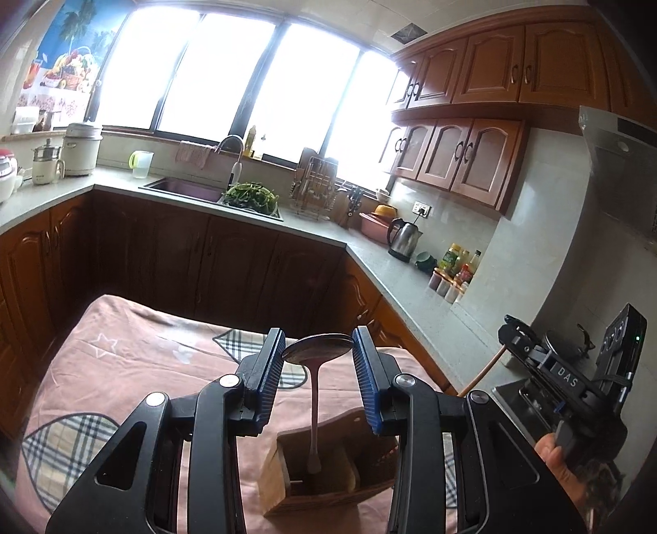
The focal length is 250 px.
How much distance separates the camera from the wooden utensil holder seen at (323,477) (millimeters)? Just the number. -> 203
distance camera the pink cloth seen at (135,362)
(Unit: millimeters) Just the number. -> 330
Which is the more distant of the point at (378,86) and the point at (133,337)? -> point at (378,86)
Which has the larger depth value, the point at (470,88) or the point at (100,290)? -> point at (100,290)
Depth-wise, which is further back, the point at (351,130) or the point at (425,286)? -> point at (351,130)
